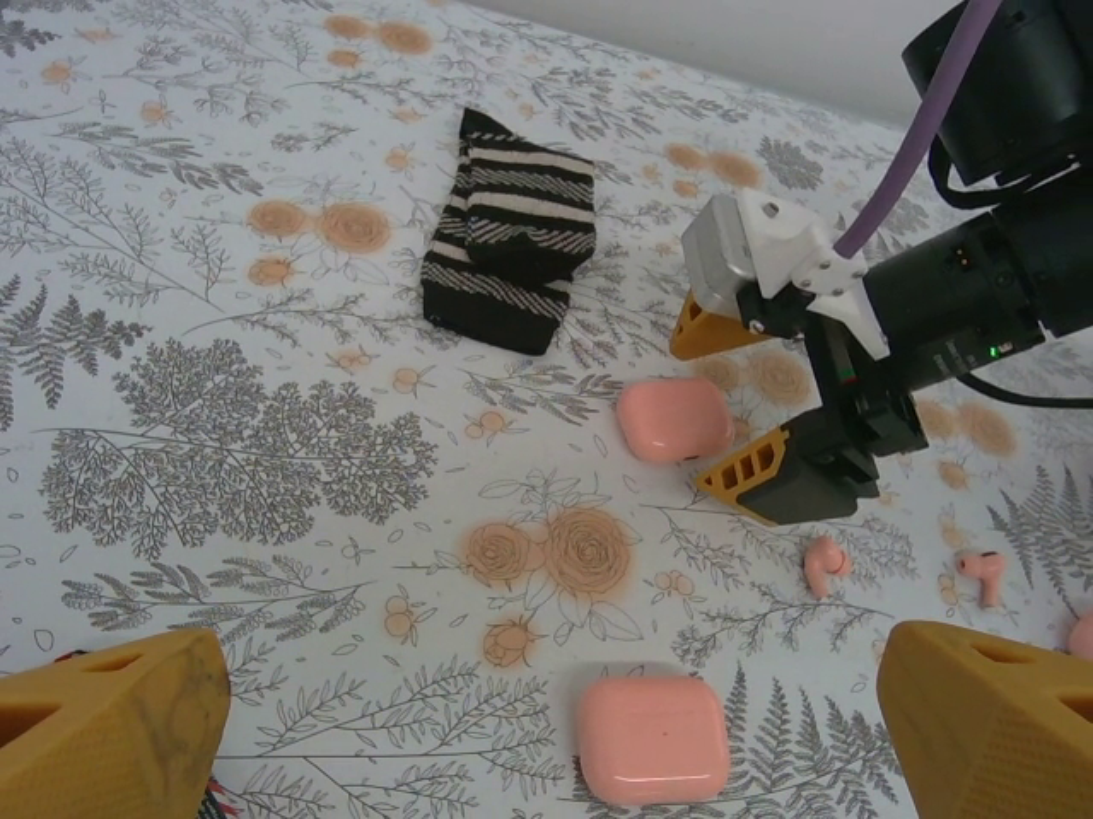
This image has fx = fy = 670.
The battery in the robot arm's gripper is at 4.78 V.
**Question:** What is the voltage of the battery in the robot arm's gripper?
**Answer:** The gripper's battery is at 4.78 V.

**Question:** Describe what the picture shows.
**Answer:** A robot arm with a yellow-fingered gripper reaches over a table with a floral cover, where glossy pink cases, pink earbuds and a folded black and white fabric item lie.

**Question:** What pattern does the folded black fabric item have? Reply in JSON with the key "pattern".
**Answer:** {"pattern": "stripes"}

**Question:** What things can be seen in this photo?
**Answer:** Pink cases, pink earbuds, folded striped cloth, robot arm, grippers, patterned tablecloth

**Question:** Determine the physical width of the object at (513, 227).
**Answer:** 9.2 cm

